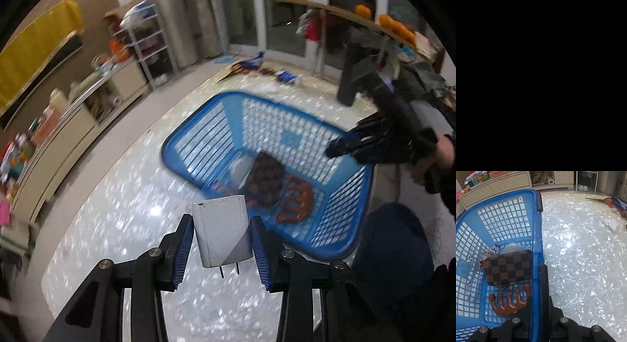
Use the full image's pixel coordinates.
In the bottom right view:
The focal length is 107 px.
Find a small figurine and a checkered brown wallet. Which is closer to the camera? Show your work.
Small figurine: at (491, 252), depth ≈ 24.0 cm
Checkered brown wallet: at (509, 269), depth ≈ 20.2 cm
Depths: 20.2 < 24.0
Closer: checkered brown wallet
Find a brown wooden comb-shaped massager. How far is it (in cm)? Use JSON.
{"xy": [510, 303], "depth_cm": 20.5}
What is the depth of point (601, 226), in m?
0.275
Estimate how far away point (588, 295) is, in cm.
20.7
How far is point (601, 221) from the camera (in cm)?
28.4
